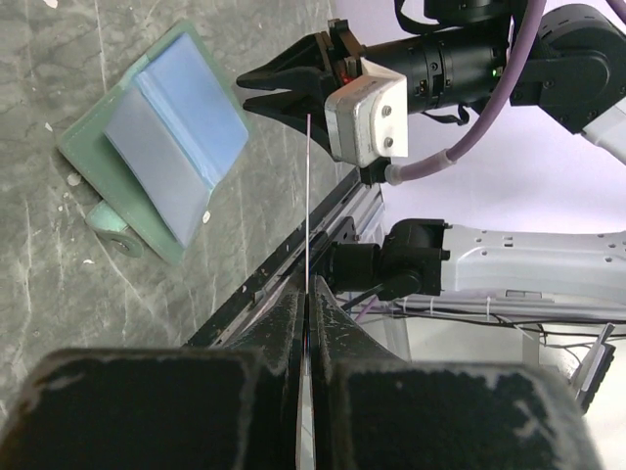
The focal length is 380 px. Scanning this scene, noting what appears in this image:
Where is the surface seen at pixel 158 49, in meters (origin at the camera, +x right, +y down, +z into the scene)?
(-0.107, -0.131, 0.265)

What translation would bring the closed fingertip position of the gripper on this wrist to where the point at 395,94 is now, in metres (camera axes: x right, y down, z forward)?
(0.046, -0.099, 0.066)

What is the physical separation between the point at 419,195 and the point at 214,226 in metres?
0.504

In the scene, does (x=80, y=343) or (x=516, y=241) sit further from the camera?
(x=516, y=241)

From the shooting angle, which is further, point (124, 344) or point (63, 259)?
point (124, 344)

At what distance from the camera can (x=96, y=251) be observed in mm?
220

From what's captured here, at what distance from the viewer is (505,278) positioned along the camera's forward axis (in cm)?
39.4

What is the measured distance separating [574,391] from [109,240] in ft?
2.319

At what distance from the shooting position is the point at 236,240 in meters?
0.340

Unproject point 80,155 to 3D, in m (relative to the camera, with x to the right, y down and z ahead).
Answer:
(-0.123, -0.044, 0.202)

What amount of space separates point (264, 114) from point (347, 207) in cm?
28.4

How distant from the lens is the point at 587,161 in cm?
59.5

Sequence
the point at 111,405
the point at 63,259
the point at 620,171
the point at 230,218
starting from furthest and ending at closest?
the point at 620,171, the point at 230,218, the point at 63,259, the point at 111,405

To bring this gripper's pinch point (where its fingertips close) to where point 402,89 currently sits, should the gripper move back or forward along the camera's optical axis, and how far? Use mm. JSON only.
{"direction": "forward", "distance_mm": 70}

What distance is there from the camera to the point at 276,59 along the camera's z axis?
12.49 inches

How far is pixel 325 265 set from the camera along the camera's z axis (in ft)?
1.570

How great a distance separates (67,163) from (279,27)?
0.999ft

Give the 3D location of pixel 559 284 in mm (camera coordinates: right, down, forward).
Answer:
(246, 47, 377)

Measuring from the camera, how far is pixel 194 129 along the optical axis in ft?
0.923

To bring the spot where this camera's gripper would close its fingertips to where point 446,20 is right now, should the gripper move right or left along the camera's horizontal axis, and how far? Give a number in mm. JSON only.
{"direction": "right", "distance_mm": 93}

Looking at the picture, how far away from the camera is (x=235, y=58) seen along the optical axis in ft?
1.140

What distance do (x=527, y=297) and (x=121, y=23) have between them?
72.7 centimetres

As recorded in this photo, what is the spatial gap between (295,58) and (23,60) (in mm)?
186

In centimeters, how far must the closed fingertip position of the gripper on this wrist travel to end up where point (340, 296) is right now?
36.6

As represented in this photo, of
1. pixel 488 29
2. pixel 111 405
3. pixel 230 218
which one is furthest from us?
pixel 230 218

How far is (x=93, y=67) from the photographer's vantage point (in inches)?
8.77

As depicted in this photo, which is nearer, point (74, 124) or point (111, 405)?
point (111, 405)
